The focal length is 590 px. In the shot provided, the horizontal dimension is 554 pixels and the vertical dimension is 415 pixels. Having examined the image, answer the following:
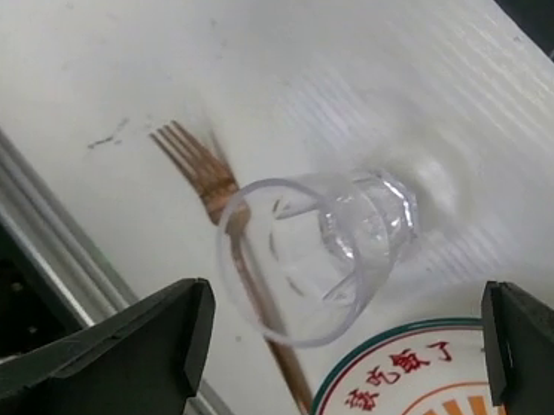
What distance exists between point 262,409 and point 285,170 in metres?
0.14

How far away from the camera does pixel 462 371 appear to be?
0.25 meters

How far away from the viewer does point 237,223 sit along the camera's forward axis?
312 mm

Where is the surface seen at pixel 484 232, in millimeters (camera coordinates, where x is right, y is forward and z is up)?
(86, 234, -10)

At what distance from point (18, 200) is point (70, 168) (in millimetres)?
66

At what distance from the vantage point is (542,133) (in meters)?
0.21

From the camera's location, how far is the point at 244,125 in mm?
296

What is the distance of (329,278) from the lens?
11.28 inches

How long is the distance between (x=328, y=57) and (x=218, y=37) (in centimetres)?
6.3

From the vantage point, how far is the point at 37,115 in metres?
0.39

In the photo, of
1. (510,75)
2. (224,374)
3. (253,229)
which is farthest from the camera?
(224,374)

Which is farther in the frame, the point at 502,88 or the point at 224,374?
the point at 224,374

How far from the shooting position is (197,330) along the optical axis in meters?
0.15

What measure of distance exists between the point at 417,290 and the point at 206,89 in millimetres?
146

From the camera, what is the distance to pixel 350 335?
286 mm

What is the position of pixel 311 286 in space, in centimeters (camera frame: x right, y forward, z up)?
(1.8, 29.4, -4.0)

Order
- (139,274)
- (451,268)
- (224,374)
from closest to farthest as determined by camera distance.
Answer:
(451,268) < (224,374) < (139,274)

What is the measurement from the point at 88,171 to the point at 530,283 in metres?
0.27

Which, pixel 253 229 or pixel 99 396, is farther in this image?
pixel 253 229

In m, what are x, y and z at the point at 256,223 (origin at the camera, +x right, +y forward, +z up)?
(-0.010, 0.306, -0.008)

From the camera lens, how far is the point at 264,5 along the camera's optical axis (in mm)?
272

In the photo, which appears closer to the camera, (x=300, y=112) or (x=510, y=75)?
(x=510, y=75)

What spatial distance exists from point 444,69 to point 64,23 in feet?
0.76
